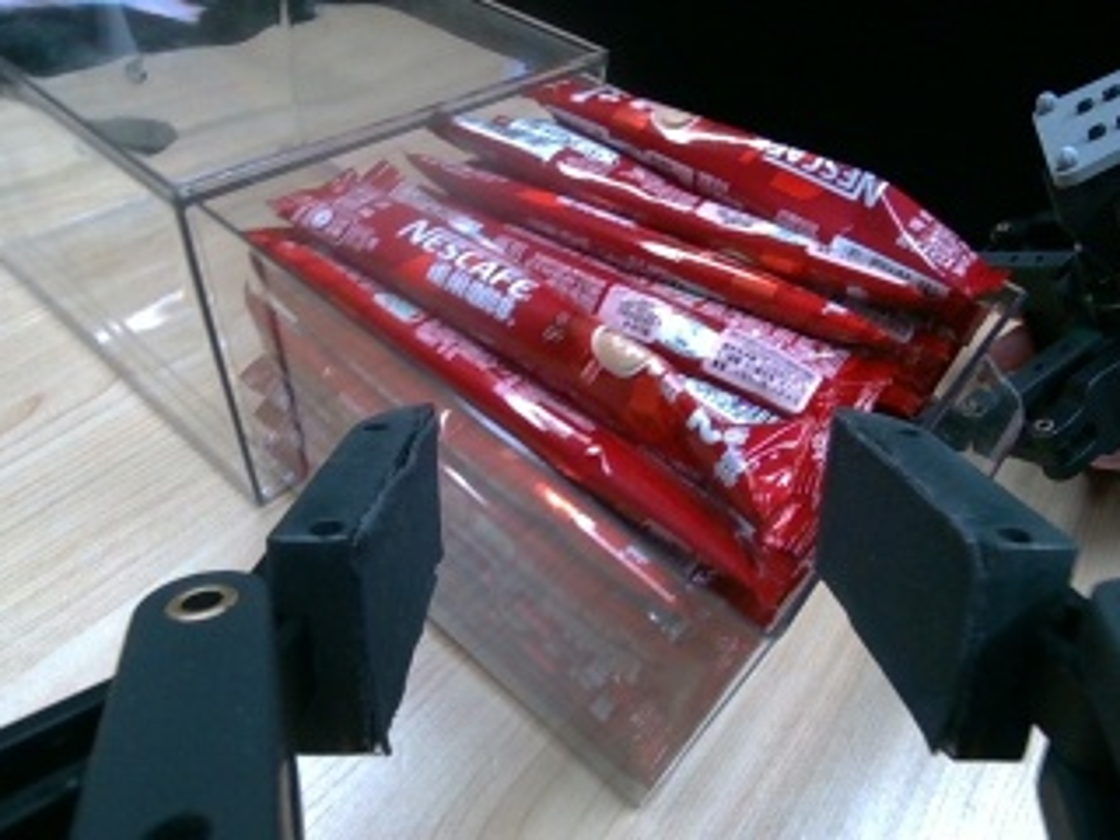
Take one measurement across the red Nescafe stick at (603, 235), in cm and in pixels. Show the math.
Real size ≈ 13.4 cm
Opposite edges: (409, 160), (889, 346)
Size in the image = √((889 − 409)² + (346 − 160)²) = 515 px
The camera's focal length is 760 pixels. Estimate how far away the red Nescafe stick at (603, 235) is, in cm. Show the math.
Depth = focal length × real size ÷ size in the image = 760 × 13.4 ÷ 515 = 19.8 cm
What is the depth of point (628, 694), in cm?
16.5
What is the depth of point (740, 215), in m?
0.194
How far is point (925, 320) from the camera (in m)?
0.184
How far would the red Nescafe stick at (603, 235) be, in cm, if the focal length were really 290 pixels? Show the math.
Depth = focal length × real size ÷ size in the image = 290 × 13.4 ÷ 515 = 7.5 cm
